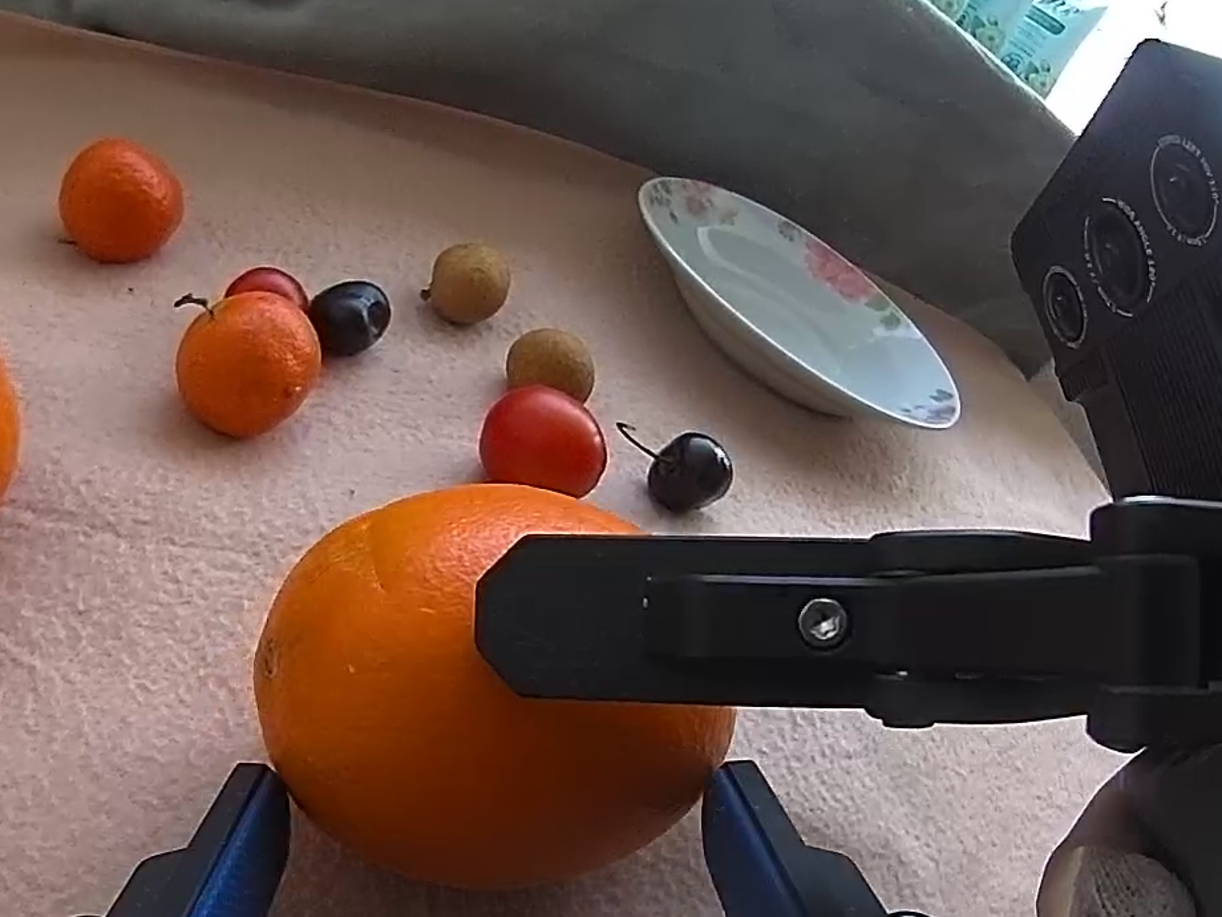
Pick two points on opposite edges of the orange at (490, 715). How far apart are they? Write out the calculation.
True span ≈ 6.0 cm
Endpoints: (383, 508), (574, 876)
Span in the image = sqrt((574 - 383)^2 + (876 - 508)^2) = 415 px
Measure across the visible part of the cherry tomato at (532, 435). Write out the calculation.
True span ≈ 3.2 cm
Endpoints: (483, 427), (606, 449)
Span in the image = sqrt((606 - 483)^2 + (449 - 427)^2) = 125 px
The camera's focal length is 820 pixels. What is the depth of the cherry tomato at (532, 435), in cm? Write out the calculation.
Depth = focal length * true span / span in the image = 820 * 3.2 / 125 = 21.0 cm
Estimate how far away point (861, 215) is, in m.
0.437
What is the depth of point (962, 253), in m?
0.463
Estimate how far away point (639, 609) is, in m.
0.090
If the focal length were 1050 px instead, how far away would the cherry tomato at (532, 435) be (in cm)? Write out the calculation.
Depth = focal length * true span / span in the image = 1050 * 3.2 / 125 = 26.9 cm
